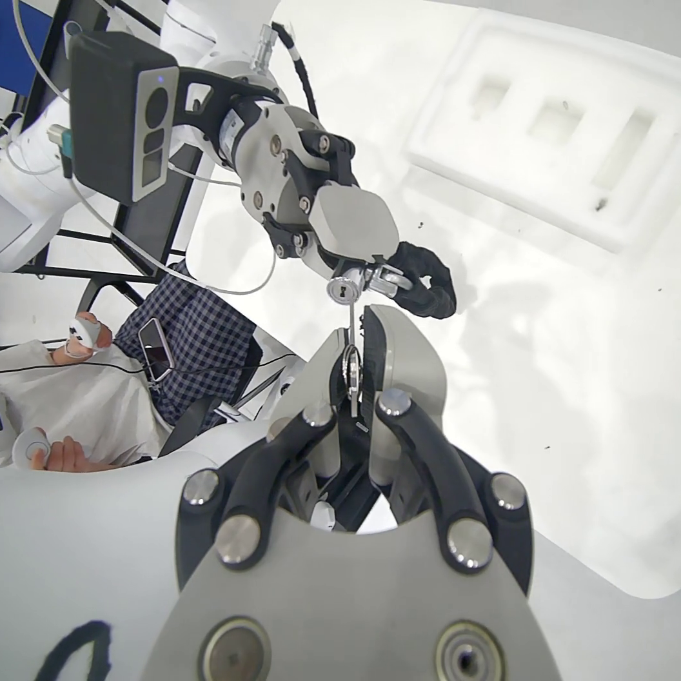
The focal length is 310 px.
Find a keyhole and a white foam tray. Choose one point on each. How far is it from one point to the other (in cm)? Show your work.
Keyhole: at (343, 291), depth ≈ 16.6 cm
White foam tray: at (518, 175), depth ≈ 37.6 cm
Offset in the image plane ≈ 26.3 cm
Depth offset = 37.6 - 16.6 = 21.0 cm
Distance = √(offset in the image plane² + depth offset²) = √(26.3² + 21.0²) = 33.7 cm
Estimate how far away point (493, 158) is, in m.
0.387
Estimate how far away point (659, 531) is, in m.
0.346
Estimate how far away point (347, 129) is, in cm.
50.2
